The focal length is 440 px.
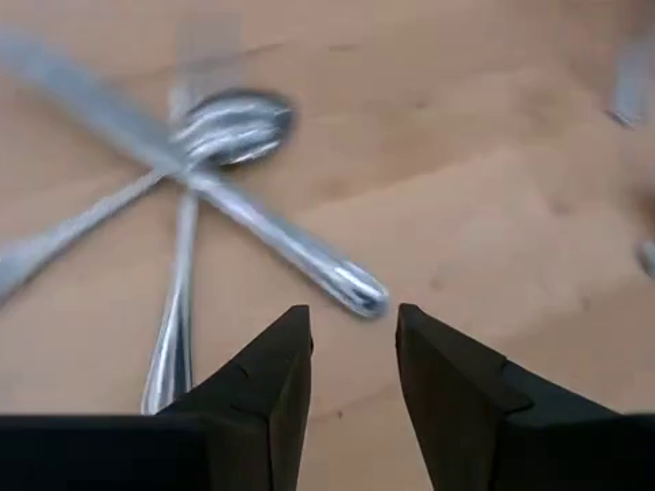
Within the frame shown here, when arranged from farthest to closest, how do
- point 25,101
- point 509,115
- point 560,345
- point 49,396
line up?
point 509,115, point 560,345, point 25,101, point 49,396

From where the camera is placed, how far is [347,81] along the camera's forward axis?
0.782ft

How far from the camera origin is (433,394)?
8.1 cm

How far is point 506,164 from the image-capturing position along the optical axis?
251 mm

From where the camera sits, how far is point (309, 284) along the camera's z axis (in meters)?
0.206

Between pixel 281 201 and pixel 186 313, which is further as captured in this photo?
pixel 281 201

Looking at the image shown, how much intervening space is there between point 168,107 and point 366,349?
148 millimetres

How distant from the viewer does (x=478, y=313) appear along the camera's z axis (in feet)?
0.733

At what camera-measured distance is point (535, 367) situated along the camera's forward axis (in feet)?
0.733

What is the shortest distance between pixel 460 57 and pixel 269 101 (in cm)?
11.9

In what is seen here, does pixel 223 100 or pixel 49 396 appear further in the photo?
pixel 223 100

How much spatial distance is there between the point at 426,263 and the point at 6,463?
7.99 inches

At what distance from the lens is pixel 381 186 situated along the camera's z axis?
0.228 metres

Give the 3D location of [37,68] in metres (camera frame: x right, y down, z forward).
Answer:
(-0.134, -0.082, 0.199)

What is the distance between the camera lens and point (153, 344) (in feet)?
0.598

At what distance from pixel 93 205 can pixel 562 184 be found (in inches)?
9.71

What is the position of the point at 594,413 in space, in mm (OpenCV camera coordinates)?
(35, 22, 58)

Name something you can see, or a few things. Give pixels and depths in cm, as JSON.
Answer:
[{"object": "crossed knife", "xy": [186, 179], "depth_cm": 20.3}]
